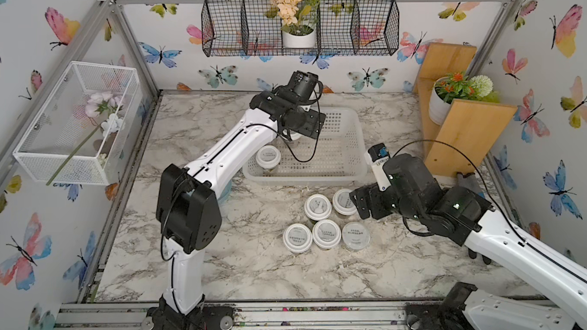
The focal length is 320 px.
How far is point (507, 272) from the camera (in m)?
0.830
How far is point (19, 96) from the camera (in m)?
0.687
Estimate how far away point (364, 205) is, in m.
0.682
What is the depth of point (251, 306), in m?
0.786
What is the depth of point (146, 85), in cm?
120.9
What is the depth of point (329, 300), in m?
0.799
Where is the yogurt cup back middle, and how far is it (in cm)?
(316, 207), 87.1 cm
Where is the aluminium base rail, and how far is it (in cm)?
(232, 324), 74.7 cm
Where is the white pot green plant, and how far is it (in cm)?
(445, 89), 94.3 cm
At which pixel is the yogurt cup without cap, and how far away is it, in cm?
(355, 235), 83.8 cm
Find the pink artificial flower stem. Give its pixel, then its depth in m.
(104, 110), 0.766 m
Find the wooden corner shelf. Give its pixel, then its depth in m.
(468, 133), 0.858 m
